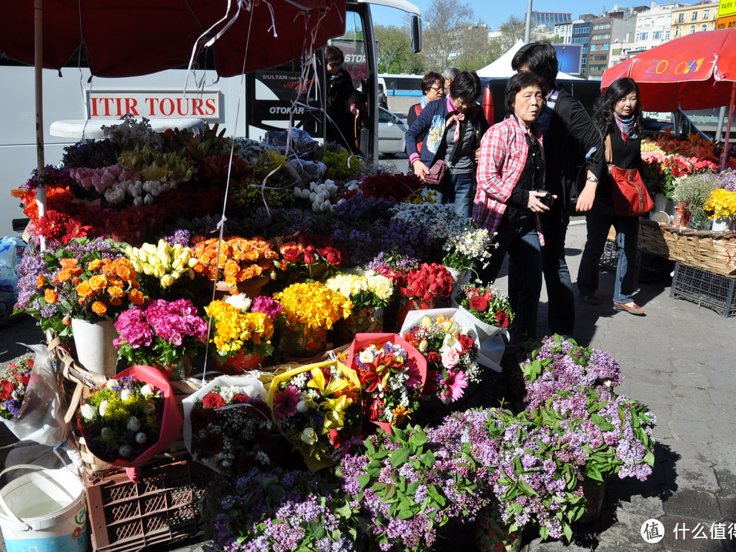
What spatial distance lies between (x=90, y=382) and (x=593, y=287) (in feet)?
15.6

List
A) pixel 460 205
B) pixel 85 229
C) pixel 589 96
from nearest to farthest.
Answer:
pixel 85 229 → pixel 460 205 → pixel 589 96

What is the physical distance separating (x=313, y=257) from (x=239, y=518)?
4.33 feet

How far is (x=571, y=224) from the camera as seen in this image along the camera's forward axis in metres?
9.88

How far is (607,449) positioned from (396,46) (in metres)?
55.1

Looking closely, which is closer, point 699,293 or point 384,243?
point 384,243

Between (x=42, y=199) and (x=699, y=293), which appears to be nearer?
(x=42, y=199)

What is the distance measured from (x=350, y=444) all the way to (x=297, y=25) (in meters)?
2.50

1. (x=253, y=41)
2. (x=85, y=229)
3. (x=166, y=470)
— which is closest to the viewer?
(x=166, y=470)

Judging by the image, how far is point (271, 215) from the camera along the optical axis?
3396 millimetres

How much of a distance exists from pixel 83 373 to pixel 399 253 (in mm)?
1669

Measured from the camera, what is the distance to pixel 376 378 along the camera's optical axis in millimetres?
2716

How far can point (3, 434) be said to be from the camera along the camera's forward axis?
3.60 metres

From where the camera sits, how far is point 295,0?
2.47 metres

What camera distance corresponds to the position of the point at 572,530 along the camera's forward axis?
8.89 feet

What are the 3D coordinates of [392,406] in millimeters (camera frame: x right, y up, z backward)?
(109, -591, -2763)

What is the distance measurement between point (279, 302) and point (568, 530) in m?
1.58

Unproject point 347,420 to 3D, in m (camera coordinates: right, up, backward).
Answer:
(-0.09, -0.63, -2.66)

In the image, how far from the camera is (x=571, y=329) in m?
4.71

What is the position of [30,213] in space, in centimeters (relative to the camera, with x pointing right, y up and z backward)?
(-187, 34, -332)

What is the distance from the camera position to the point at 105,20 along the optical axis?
386cm

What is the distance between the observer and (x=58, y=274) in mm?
2629

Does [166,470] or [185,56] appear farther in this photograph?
[185,56]
